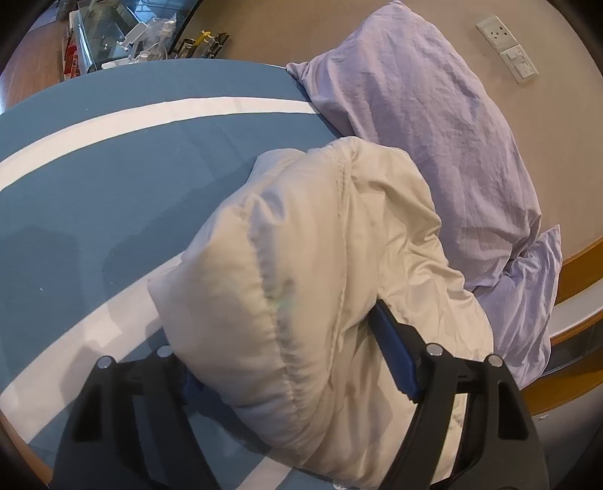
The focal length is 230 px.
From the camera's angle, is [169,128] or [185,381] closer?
[185,381]

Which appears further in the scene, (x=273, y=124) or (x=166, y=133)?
(x=273, y=124)

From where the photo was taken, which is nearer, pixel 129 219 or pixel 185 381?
pixel 185 381

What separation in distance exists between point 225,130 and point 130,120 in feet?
0.300

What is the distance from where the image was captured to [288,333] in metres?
0.062

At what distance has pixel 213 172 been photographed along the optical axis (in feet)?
0.544

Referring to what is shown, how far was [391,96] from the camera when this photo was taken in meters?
0.300

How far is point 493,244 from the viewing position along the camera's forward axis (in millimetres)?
364

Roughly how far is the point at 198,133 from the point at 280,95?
0.600ft

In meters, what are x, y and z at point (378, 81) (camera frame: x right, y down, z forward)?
(0.129, -0.272, 0.296)

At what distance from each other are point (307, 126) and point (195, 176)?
205 mm

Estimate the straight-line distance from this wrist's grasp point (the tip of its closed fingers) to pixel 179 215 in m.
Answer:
0.095

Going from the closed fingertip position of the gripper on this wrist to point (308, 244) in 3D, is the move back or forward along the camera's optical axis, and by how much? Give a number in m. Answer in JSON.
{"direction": "back", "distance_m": 0.062}

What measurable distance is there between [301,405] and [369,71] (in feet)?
1.414

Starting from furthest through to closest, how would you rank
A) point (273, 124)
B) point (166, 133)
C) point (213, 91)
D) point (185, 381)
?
1. point (273, 124)
2. point (213, 91)
3. point (166, 133)
4. point (185, 381)

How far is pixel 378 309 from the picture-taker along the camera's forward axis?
4.11 inches

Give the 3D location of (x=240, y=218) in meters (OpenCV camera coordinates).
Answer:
(-0.017, -0.008, 0.064)

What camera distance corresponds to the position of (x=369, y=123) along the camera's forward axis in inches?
13.20

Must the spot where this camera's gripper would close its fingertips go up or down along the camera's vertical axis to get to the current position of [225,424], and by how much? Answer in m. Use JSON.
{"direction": "down", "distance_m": 0.070}

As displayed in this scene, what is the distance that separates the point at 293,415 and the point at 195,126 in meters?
0.212

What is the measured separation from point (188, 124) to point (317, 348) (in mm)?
197

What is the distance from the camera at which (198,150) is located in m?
0.162

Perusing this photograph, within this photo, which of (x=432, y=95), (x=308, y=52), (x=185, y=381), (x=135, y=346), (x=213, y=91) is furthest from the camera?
(x=308, y=52)

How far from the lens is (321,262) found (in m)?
0.073

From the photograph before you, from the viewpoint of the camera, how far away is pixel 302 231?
0.223 ft

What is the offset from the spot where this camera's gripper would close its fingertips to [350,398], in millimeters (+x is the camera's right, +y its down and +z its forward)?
(27, 48, -27)

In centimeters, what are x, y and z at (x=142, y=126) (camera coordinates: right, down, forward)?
(-12.4, -9.3, 13.2)
